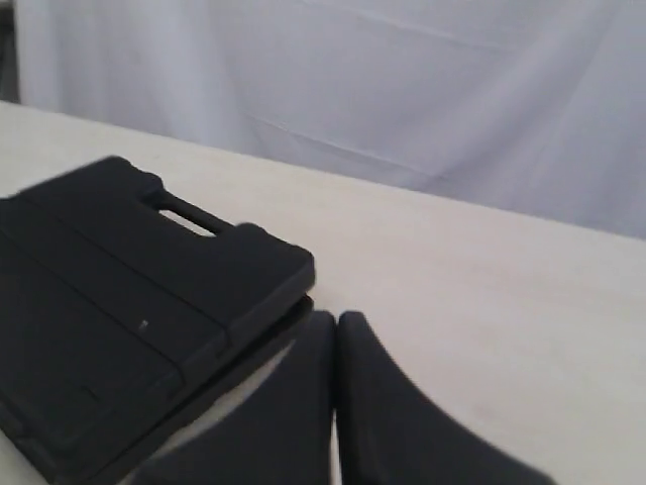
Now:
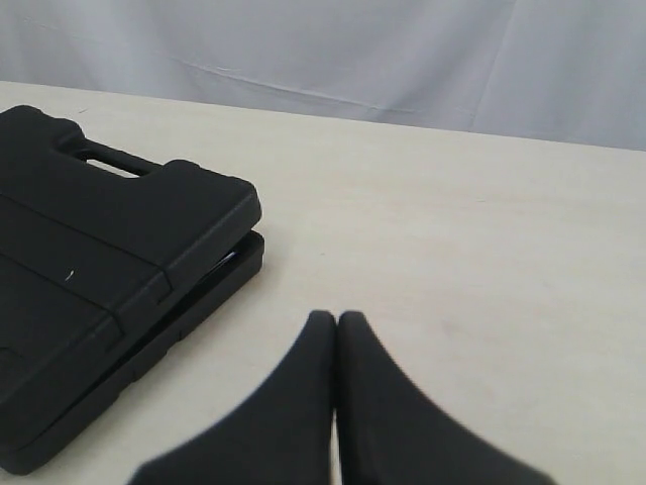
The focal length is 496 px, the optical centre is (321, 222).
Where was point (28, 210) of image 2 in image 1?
[112, 257]
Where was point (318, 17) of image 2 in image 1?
[380, 87]
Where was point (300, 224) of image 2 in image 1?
[346, 289]
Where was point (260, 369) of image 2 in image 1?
hidden
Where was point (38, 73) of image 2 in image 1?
[119, 114]
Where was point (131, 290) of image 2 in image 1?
[196, 345]
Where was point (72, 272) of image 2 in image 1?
[145, 322]
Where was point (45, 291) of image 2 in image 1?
[123, 337]
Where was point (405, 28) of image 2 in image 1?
[461, 105]
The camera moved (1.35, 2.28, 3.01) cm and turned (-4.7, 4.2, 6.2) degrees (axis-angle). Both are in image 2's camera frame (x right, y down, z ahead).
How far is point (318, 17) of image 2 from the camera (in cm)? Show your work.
Same point in image 1: (380, 87)
Lens distortion: small
With the camera's turn undone = (380, 87) rotated by (4.7, -4.2, -6.2) degrees = (327, 39)
Parallax in y = 39 - 17 = 22 px
Pixels from centre = 39 - 222 = -183 px
Depth = (focal length * move down - pixels from centre * move ahead) / parallax = (496 * 2.28 - (-183) * 3.01) / 22 = (1130.88 - (-550.83)) / 22 = 1681.71 / 22 = 76.4 cm
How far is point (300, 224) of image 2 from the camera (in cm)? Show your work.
Same point in image 1: (346, 289)
Lens distortion: small
With the camera's turn undone = (346, 289) rotated by (4.7, -4.2, -6.2) degrees = (314, 247)
Parallax in y = 247 - 224 = 23 px
Pixels from centre = 247 - 222 = 25 px
Depth = (focal length * move down - pixels from centre * move ahead) / parallax = (496 * 2.28 - 25 * 3.01) / 23 = (1130.88 - 75.25) / 23 = 1055.63 / 23 = 45.9 cm
